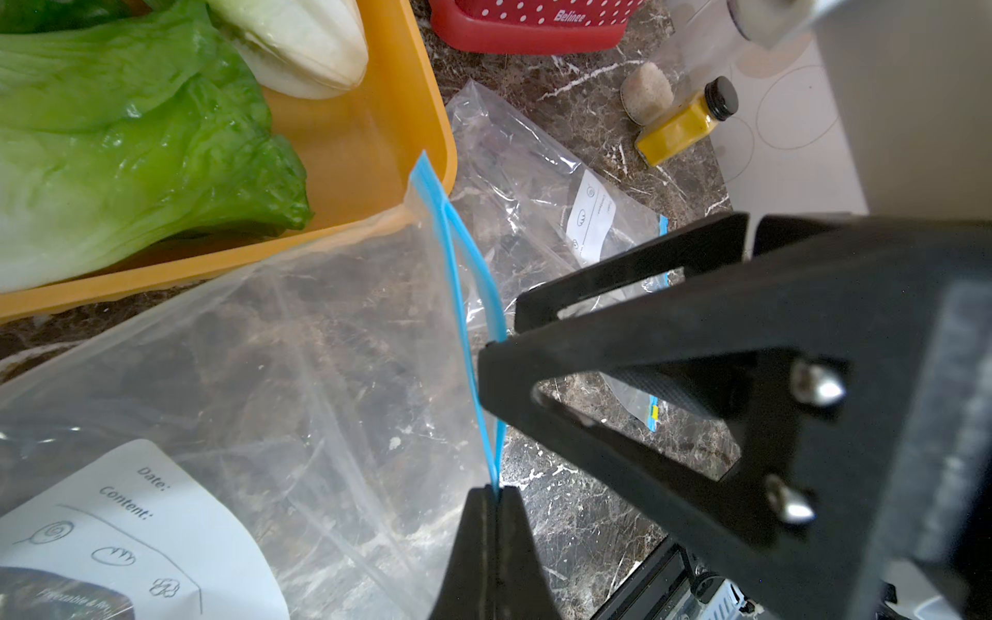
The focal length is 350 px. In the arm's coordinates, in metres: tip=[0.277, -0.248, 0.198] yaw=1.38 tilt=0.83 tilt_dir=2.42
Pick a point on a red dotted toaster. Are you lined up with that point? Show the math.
Red dotted toaster: pixel (491, 27)
Where the gripper would land if lowered vertically: (369, 435)
Offset right in the picture ≈ 0.077 m
Offset up in the picture ≈ 0.343 m
Picture right, in the arm's axes = (cos(yaw), sin(yaw)) = (cos(1.38), sin(1.38)) = (0.190, 0.982)
Picture up, in the arm's axes = (-sin(yaw), cos(yaw)) = (-0.982, 0.190)
Move = offset right × picture right + offset up × picture up = 0.077 × (0.190, 0.982) + 0.343 × (-0.982, 0.190) = (-0.322, 0.141) m
New position = tip + move = (0.277, -0.248) + (-0.322, 0.141) = (-0.045, -0.107) m
Length of the move = √((-0.322)² + 0.141²) = 0.352 m
Lined up (within 0.02 m)? 0.352 ≥ 0.02, so no
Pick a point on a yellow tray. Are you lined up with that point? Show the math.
Yellow tray: pixel (359, 136)
Where the gripper would land if lowered vertically: (369, 435)
Offset right in the picture ≈ -0.025 m
Offset up in the picture ≈ 0.220 m
Picture right, in the arm's axes = (cos(yaw), sin(yaw)) = (cos(1.38), sin(1.38)) = (0.190, 0.982)
Picture up, in the arm's axes = (-sin(yaw), cos(yaw)) = (-0.982, 0.190)
Move = offset right × picture right + offset up × picture up = -0.025 × (0.190, 0.982) + 0.220 × (-0.982, 0.190) = (-0.221, 0.017) m
New position = tip + move = (0.277, -0.248) + (-0.221, 0.017) = (0.056, -0.231) m
Length of the move = √((-0.221)² + 0.017²) = 0.222 m
Lined up (within 0.02 m)? 0.222 ≥ 0.02, so no
